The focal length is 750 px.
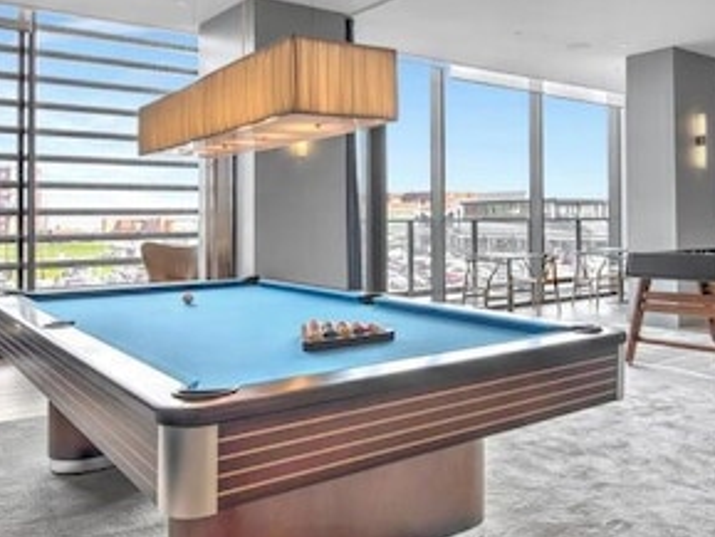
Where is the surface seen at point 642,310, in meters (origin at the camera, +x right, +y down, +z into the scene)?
(2.31, 0.34, 5.87)

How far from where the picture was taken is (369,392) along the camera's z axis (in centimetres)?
184

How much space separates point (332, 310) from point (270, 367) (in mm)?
1209

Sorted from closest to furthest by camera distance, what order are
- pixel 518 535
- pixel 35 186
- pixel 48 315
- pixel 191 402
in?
pixel 191 402 → pixel 518 535 → pixel 48 315 → pixel 35 186

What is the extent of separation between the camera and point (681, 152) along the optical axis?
765 cm

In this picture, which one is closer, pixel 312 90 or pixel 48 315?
pixel 312 90

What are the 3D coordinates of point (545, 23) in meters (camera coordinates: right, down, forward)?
(1.76, -2.28, 6.76)

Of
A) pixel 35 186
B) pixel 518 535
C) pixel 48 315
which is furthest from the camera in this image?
pixel 35 186

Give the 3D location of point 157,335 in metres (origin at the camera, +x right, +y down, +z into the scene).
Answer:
(-0.74, 0.25, 2.90)

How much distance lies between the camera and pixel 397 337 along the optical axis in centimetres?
264

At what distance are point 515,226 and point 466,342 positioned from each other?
7432 mm

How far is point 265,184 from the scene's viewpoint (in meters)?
5.87

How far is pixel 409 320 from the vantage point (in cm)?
305

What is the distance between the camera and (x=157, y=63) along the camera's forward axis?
7.29 m

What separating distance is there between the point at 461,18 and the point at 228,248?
292 cm

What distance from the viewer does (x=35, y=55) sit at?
6.73 meters

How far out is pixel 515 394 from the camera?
2116 mm

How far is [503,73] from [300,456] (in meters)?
8.05

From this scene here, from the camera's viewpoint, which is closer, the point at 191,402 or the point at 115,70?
the point at 191,402

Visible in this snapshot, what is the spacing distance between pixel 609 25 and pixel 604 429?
4.33 metres

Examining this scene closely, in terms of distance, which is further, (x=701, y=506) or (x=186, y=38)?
(x=186, y=38)

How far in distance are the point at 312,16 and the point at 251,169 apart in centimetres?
140

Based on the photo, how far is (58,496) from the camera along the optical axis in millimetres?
3302
